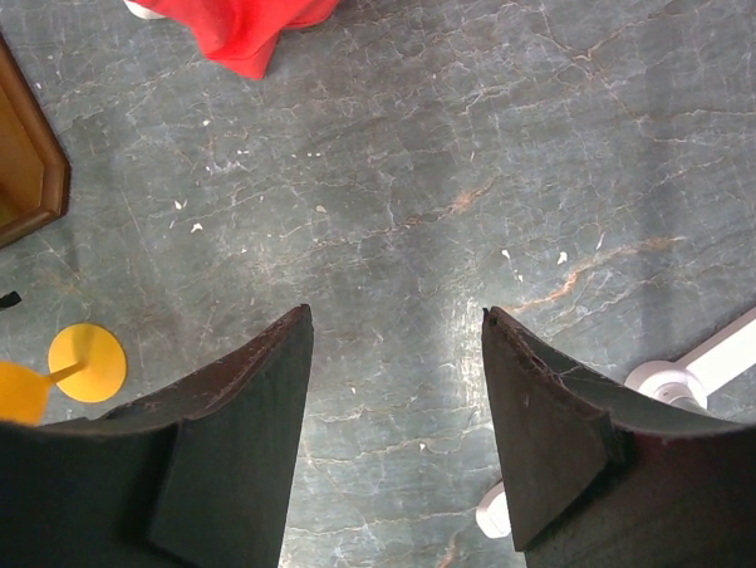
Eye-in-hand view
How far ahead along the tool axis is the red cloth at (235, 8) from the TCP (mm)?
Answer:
267 mm
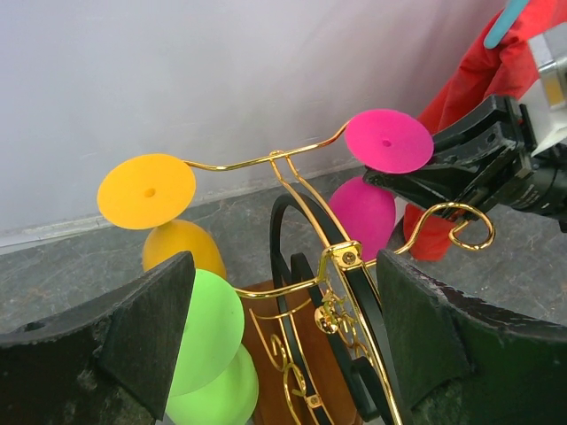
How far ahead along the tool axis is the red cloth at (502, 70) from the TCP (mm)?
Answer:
195 mm
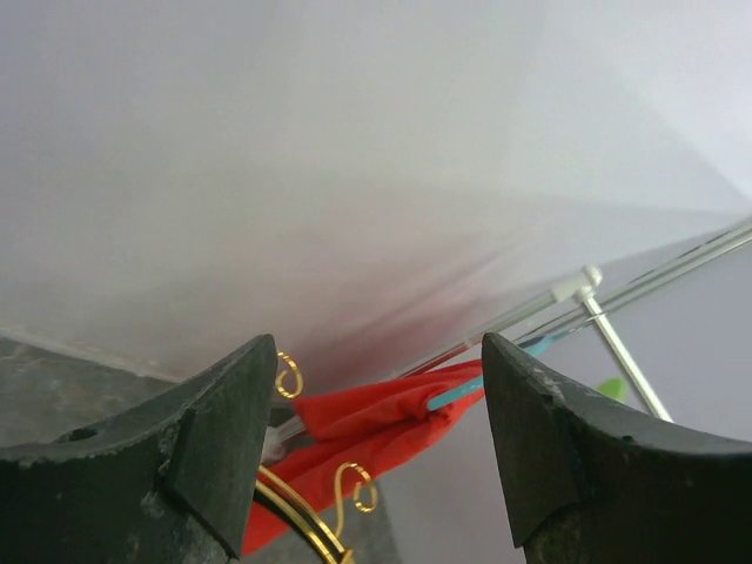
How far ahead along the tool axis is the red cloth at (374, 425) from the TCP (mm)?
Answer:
126 mm
